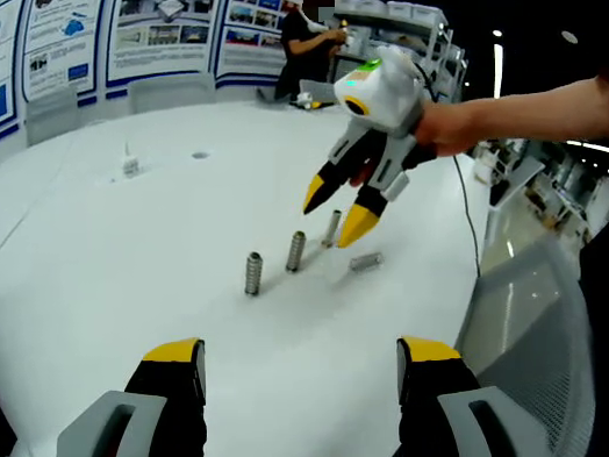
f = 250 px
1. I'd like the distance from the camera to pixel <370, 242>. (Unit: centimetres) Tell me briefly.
Estimated at 38.1 cm.
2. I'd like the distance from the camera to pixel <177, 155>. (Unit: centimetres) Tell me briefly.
Estimated at 49.6 cm.
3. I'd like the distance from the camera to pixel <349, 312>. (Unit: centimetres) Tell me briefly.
Estimated at 26.9 cm.
